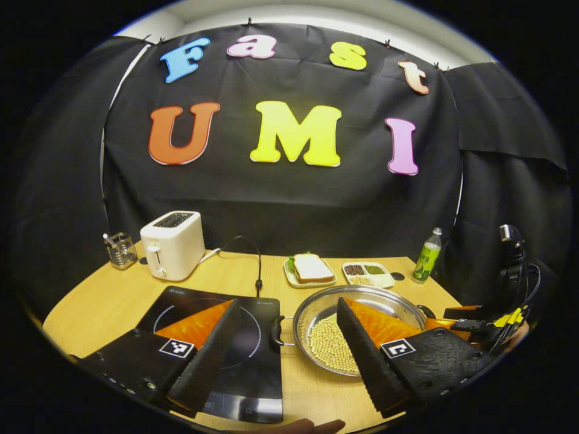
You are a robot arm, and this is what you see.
[request] How far off is the spot at (228, 193) from whoever took this picture? Give it in centimetres. A rough figure will do. Leave out the unit.
[reply] 69
[request] Estimate the camera's range to the spot at (423, 186). Give it in centimetres. A rough figure will do. Leave out the unit.
[reply] 70
[request] I'd like the distance from the camera to the spot at (278, 197). Give it in centimetres. A rough figure will do. Leave out the unit.
[reply] 71
[request] whats closer to the camera the spot at (163, 249) or the spot at (372, 137)
[reply] spot at (163, 249)
